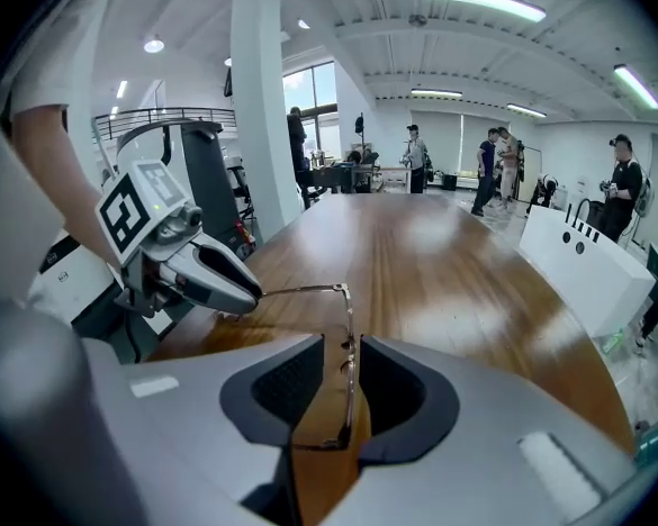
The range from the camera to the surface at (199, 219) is 17.1 centimetres.
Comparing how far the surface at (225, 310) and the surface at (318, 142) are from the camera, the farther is the surface at (318, 142).
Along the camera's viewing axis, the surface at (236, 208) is 114.3 centimetres out.
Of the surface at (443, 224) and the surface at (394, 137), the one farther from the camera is the surface at (394, 137).
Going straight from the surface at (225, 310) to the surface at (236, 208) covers 121.8 centimetres.
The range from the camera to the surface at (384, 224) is 44.3 centimetres.
